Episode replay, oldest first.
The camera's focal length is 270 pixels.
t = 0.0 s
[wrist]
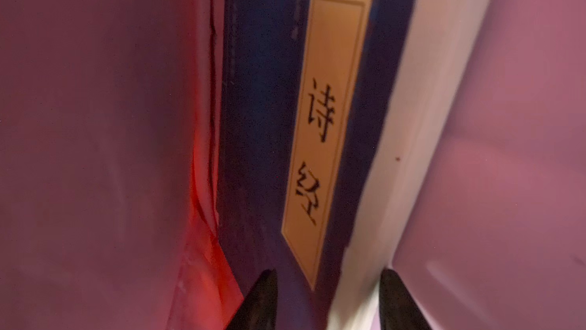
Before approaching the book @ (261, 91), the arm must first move 29 mm to the left and 45 mm up.
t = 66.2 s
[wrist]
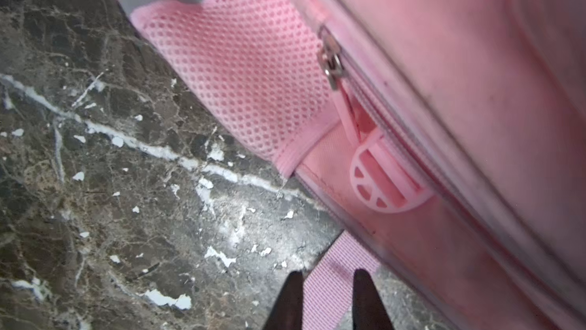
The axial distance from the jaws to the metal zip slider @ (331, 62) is 28 mm.
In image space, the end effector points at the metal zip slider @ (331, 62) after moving up.
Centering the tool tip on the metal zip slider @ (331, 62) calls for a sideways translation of 4 mm to the right.
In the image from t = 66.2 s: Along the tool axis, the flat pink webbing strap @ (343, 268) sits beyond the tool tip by 38 mm.
